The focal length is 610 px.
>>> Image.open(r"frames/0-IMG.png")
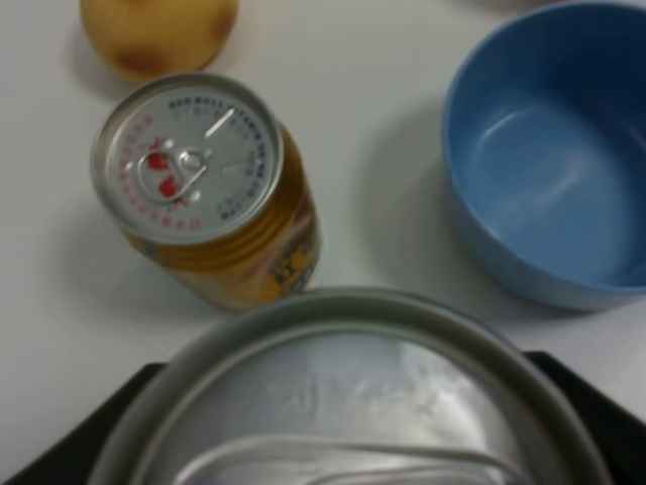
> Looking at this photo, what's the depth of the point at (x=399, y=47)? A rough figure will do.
0.29 m.
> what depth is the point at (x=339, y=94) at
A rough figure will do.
0.28 m.
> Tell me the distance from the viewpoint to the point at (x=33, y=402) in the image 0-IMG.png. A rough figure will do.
0.22 m.
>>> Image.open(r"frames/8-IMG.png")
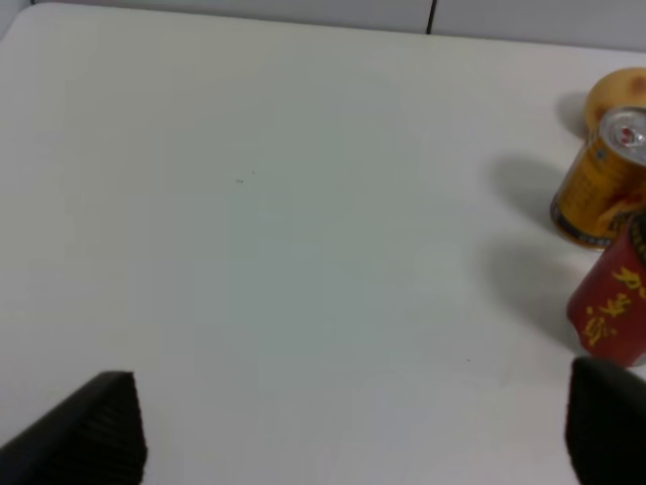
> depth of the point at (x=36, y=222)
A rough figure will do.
0.41 m.
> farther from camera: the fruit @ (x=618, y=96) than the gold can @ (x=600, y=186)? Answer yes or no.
Yes.
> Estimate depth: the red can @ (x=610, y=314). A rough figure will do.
0.36 m.
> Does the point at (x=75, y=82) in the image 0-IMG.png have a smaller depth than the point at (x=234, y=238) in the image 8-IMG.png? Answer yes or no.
Yes.
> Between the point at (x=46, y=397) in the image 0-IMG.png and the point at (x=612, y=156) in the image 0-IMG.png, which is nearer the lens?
The point at (x=46, y=397) in the image 0-IMG.png.
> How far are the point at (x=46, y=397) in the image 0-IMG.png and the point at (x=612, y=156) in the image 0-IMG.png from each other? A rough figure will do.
0.24 m.
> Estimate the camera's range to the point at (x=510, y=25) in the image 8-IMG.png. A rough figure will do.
0.59 m.
